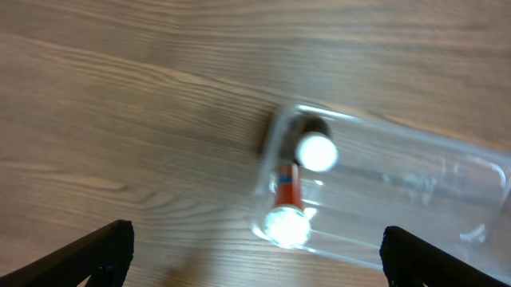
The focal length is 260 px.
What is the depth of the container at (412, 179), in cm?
33.5
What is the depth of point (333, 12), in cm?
29.2
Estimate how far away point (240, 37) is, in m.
0.30
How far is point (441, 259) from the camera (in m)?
0.07
